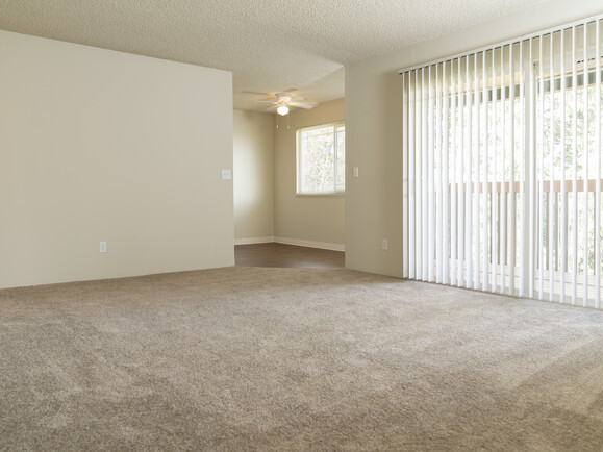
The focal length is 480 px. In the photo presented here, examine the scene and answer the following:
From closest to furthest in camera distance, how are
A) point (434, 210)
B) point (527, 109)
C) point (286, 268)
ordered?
point (527, 109) → point (434, 210) → point (286, 268)

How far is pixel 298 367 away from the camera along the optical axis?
7.83ft

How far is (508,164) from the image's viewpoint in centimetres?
421

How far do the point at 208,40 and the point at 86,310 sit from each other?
2.91 meters

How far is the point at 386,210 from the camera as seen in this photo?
538 cm

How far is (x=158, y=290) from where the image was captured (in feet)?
14.7

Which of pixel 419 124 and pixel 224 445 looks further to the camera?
pixel 419 124

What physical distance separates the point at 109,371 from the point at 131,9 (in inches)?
124

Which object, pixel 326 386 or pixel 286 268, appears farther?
pixel 286 268

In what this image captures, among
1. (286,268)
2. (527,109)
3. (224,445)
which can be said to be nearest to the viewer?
(224,445)

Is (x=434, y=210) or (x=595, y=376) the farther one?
(x=434, y=210)

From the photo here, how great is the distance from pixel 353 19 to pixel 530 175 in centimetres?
208

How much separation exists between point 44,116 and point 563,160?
4778mm

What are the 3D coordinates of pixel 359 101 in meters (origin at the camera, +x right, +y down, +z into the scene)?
(0.69, -1.47, 5.65)

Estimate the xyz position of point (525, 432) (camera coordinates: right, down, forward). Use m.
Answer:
(0.80, 0.74, 1.72)

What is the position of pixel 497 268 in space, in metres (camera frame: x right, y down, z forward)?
(1.77, 0.38, 4.36)

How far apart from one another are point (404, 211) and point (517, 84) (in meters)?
1.62

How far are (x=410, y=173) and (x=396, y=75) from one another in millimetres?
1116

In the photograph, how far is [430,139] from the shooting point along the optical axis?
4858 millimetres

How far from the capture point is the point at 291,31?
464 centimetres

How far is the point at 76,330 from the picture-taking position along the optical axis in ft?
10.0

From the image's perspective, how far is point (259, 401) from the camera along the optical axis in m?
1.97

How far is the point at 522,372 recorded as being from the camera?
2325 mm
